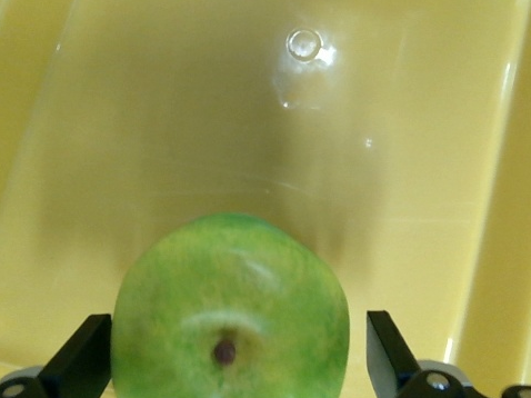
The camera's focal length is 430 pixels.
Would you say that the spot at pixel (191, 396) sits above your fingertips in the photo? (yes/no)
no
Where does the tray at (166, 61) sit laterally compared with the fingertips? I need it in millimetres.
left: 35
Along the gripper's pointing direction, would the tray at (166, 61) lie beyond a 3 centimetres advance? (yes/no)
yes
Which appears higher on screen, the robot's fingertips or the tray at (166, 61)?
the tray at (166, 61)
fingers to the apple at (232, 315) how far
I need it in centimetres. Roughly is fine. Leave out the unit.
5
